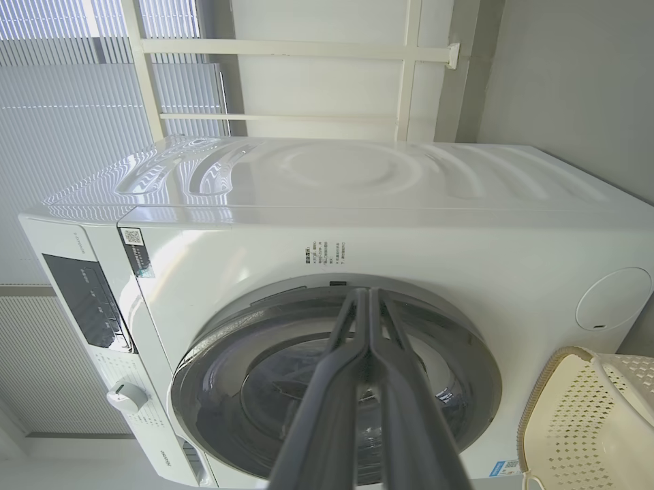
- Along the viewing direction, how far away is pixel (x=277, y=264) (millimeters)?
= 367
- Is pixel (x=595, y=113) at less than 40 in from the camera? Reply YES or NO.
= YES
